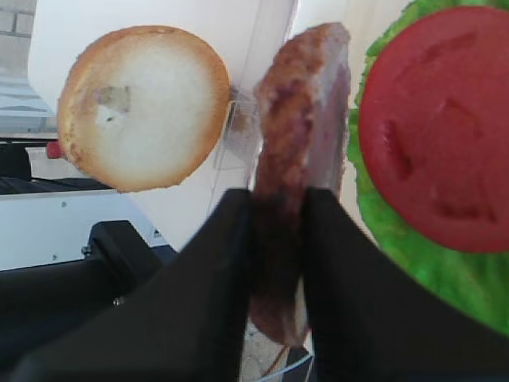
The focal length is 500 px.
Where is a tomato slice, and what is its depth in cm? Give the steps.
Position in the image: (482, 125)
Edge pixels: (481, 6), (481, 252)
Size in the image = 252 − 6 = 246 px
True size ≈ 7.8 cm
Distance from the camera = focal length × true size ÷ size in the image = 500 × 7.8 ÷ 246 = 15.9 cm
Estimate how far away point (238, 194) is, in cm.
11.4
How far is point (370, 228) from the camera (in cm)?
19.8
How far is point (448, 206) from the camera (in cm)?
16.8
